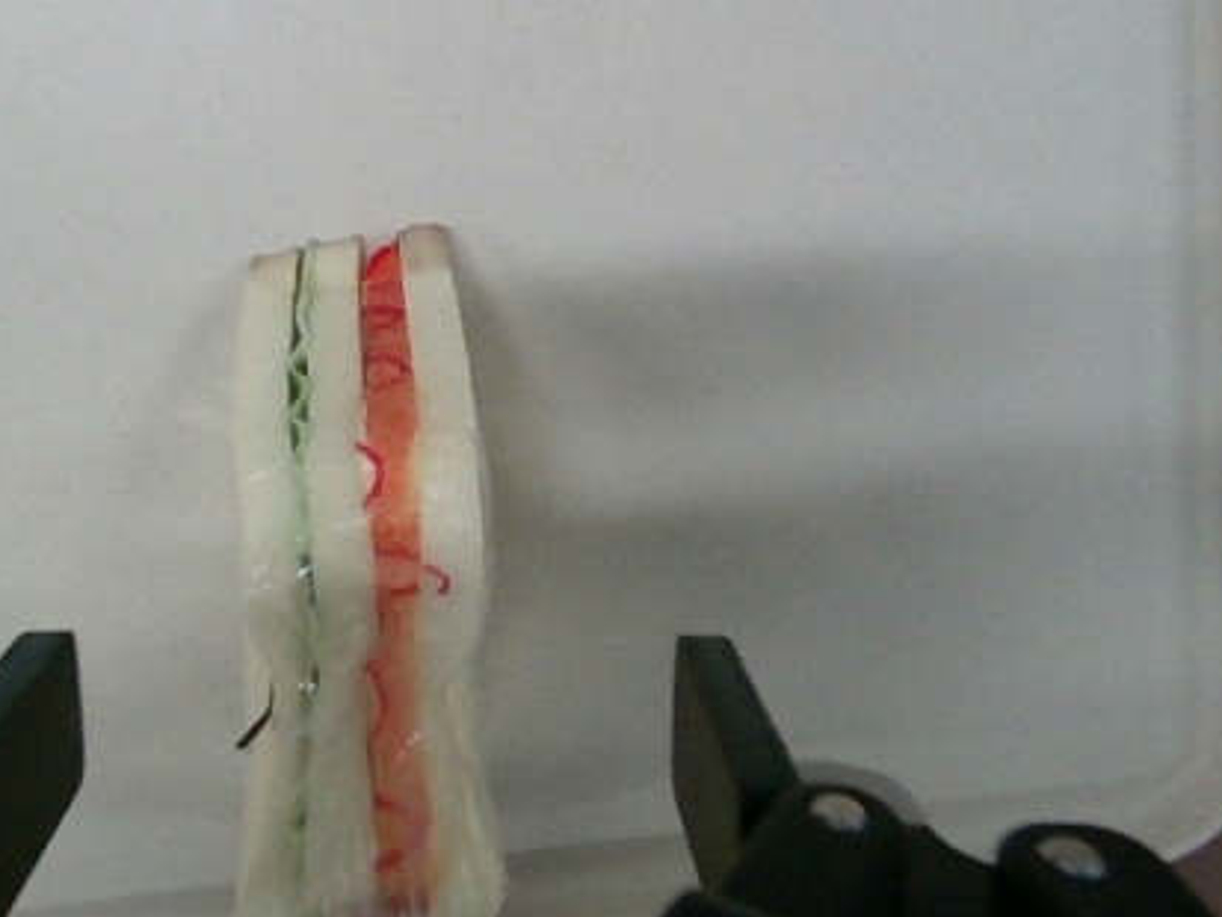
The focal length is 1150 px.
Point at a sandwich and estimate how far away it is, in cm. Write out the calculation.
Pixel: (362, 578)
Edges: (245, 608), (487, 607)
Size in pixels = √((487 - 245)² + (608 - 607)²) = 242 px
Actual size ≈ 4.5 cm
Depth = focal length · actual size / size in pixels = 1150 · 4.5 / 242 = 21.4 cm
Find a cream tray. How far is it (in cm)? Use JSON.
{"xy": [874, 193], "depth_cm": 27.1}
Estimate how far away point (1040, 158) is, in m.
0.270
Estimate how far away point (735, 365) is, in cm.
27.7
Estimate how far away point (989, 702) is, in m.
0.293
